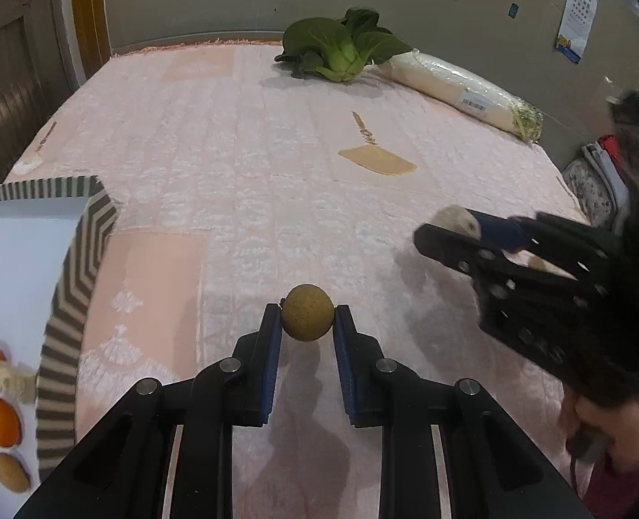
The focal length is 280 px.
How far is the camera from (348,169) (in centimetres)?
22.5

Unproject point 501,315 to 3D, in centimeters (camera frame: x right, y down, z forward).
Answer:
(6.8, 2.2, 8.6)

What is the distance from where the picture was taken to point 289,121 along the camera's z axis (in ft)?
0.811

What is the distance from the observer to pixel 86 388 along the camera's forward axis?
101mm

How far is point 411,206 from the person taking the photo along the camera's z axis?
0.218 meters

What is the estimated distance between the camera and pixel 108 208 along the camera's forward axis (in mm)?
144

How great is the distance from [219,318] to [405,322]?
0.110m

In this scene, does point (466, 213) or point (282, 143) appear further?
point (282, 143)

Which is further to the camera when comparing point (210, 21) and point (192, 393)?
point (210, 21)

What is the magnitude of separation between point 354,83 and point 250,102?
0.161 m

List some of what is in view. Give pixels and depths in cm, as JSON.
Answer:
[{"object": "striped tray", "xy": [70, 278], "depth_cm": 10.4}, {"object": "wrapped white radish", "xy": [457, 85], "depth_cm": 31.5}, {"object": "tabletop", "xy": [264, 144], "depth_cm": 22.3}]

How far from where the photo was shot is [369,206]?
20.7 centimetres

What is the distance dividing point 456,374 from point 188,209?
0.689ft

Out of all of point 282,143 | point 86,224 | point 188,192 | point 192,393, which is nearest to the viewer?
point 192,393

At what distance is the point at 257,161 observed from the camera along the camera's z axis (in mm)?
210

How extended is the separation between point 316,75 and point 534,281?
365mm

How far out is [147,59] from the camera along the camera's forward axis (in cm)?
30.7

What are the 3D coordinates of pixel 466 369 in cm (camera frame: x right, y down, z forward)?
(9.7, 7.2, 15.3)
